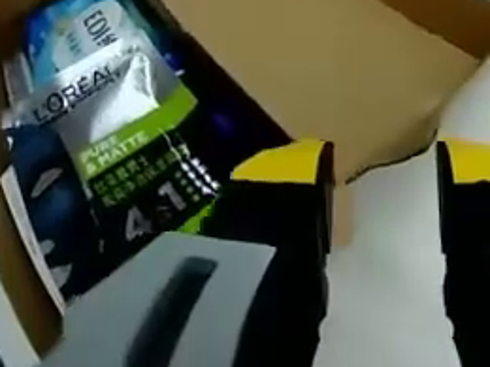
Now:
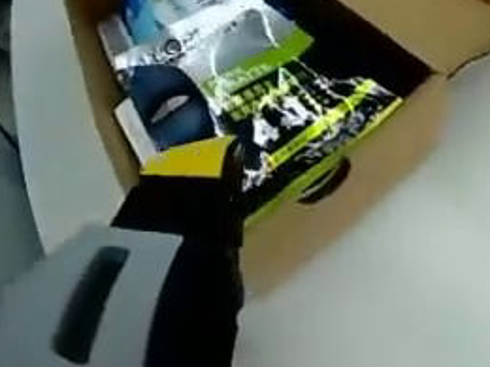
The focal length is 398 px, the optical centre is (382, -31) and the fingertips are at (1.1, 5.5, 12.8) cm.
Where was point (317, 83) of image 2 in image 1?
[195, 164]
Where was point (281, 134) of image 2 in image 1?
[154, 229]
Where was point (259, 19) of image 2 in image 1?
[142, 71]
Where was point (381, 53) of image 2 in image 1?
[265, 128]
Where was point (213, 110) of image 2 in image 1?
[85, 191]
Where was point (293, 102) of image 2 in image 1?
[168, 187]
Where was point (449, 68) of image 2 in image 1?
[347, 175]
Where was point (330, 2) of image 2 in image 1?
[206, 58]
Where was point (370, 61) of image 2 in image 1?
[258, 135]
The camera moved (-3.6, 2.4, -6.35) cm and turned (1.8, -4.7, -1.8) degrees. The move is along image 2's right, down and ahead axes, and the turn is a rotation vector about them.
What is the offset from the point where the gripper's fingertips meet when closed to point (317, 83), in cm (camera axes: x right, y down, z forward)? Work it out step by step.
Match in image 1: (195, 164)
Lens distortion: too large to triangulate
Depth by eye: about 21.3 cm
Right of the camera: about -3.6 cm
Down from the camera: about 6.4 cm
From the fingertips = (right, down, depth) - fingertips = (-3.6, 6.4, 21.3) - (1.1, 5.5, 12.8) = (-4.7, 0.9, 8.5) cm
Between the fingers? no
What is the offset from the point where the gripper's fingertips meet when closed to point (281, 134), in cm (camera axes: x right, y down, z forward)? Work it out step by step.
Match in image 1: (154, 229)
Lens distortion: too large to triangulate
Depth by eye: about 18.5 cm
Right of the camera: about -5.1 cm
Down from the camera: about 8.4 cm
From the fingertips = (right, down, depth) - fingertips = (-5.1, 8.4, 18.5) - (1.1, 5.5, 12.8) = (-6.2, 2.9, 5.7) cm
Between the fingers? no
